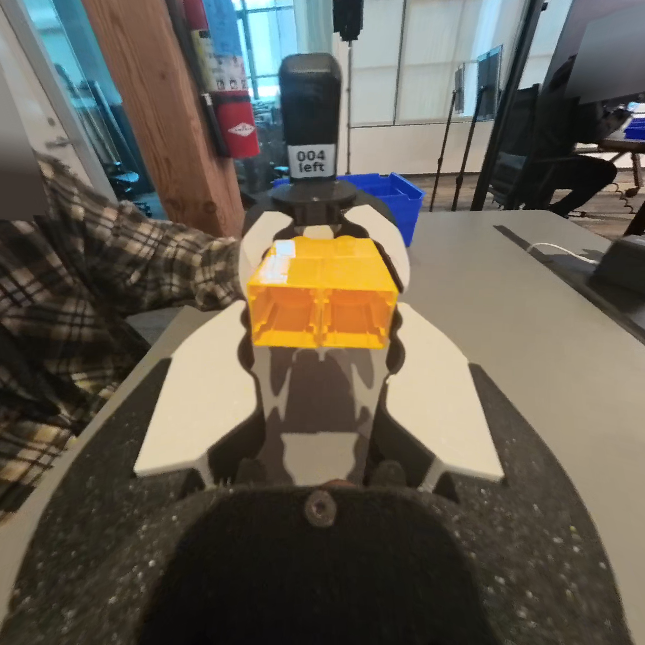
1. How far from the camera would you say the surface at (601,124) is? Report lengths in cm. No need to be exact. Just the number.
170
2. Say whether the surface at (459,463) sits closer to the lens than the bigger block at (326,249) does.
Yep
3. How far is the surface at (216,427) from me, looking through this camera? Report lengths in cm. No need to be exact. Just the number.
7
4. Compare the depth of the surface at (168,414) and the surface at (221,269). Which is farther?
surface at (221,269)
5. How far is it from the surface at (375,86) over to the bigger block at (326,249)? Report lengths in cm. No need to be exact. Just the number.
532
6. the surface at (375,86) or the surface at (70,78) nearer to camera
surface at (70,78)
